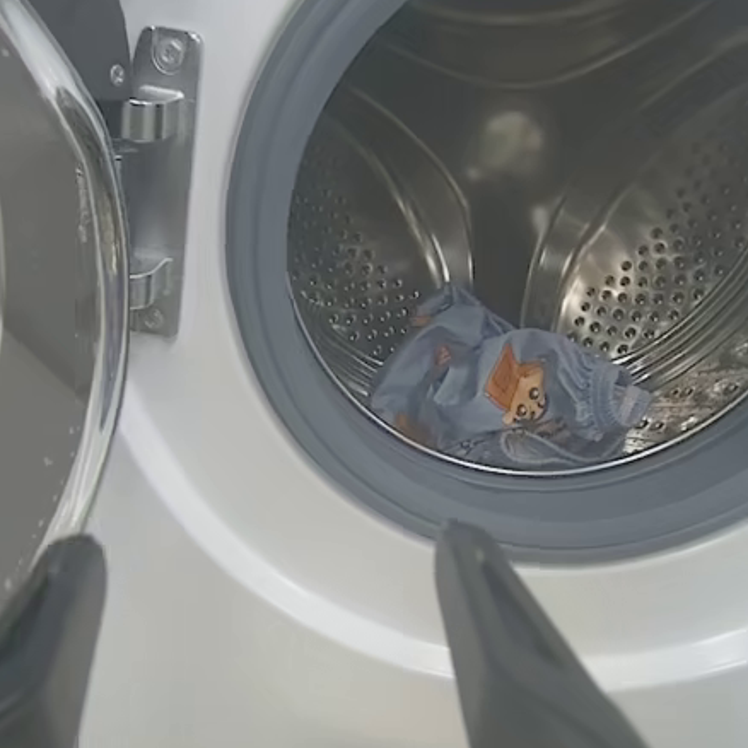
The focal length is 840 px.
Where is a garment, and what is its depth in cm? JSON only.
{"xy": [518, 402], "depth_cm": 51.8}
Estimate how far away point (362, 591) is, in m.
0.48
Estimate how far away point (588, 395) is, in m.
0.50
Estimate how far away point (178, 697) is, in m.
0.52
